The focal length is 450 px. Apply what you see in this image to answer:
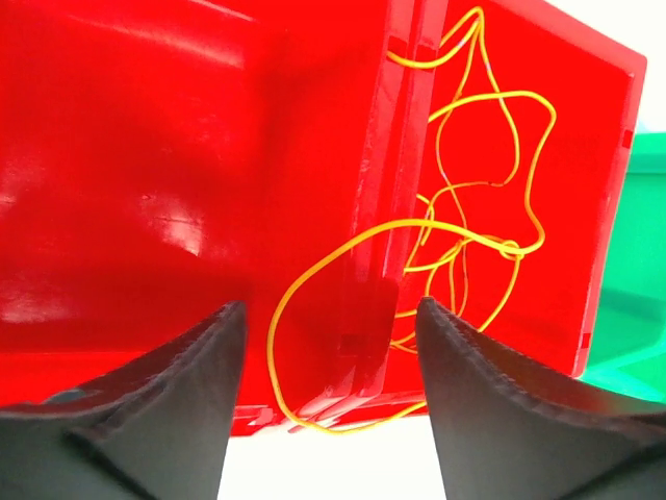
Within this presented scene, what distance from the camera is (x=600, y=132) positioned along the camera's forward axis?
0.617 ft

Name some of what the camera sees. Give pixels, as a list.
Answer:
- yellow cable (475, 208)

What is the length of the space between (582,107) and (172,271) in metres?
0.185

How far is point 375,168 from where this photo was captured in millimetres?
132

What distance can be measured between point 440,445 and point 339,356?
3.8cm

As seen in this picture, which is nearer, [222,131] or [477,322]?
[222,131]

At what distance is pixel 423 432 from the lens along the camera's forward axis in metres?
0.270

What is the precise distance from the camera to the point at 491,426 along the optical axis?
0.085m

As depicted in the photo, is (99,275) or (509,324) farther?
(509,324)

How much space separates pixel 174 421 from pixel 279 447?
5.95 inches

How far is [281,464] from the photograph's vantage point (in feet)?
0.744

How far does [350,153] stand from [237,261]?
8.4 cm

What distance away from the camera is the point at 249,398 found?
163mm

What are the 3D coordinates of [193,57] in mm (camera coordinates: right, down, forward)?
(-55, -75, 176)

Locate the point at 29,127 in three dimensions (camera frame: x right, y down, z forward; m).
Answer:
(-0.105, -0.042, 0.155)

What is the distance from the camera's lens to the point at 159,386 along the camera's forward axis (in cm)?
8.2

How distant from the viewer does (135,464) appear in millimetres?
72

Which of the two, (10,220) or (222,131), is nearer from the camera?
(10,220)
